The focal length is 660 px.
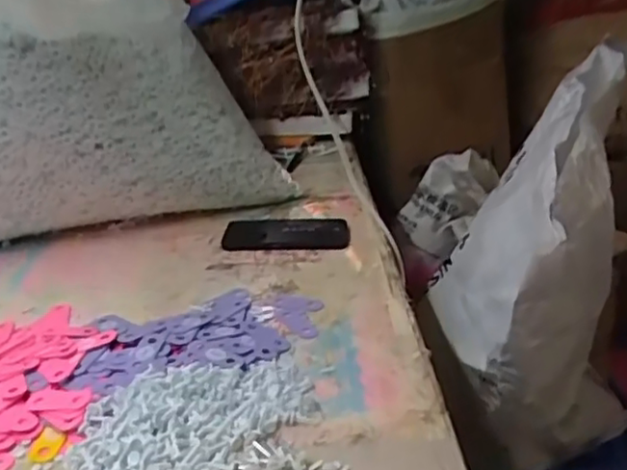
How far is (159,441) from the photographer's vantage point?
511 mm

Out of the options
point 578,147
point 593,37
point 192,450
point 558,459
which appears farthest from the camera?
point 593,37

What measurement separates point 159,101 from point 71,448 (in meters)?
0.447

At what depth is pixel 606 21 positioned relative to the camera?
1.413m

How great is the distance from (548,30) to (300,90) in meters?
0.561

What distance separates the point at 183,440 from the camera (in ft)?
1.678

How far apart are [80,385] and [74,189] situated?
28.2 centimetres

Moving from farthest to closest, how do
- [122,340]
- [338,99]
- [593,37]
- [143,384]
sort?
1. [593,37]
2. [338,99]
3. [122,340]
4. [143,384]

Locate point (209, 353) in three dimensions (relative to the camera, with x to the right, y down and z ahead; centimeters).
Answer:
(-9.7, 11.0, 60.6)

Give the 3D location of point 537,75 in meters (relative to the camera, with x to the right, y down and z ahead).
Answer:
(0.459, -0.326, 1.365)

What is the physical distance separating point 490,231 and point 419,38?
47.2 cm

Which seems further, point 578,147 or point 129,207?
point 129,207

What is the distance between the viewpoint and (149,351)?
615mm

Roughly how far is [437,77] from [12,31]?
0.741 m

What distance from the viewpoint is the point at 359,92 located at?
1.194 metres

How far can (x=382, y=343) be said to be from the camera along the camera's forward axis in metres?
0.635

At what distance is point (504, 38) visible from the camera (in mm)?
1254

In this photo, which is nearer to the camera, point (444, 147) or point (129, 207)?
point (129, 207)

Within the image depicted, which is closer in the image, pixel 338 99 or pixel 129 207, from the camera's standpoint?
pixel 129 207

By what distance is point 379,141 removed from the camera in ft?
4.044

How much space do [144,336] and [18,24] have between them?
0.381 m

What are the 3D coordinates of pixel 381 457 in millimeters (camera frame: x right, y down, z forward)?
(52, 171, 507)

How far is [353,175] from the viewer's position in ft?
3.363
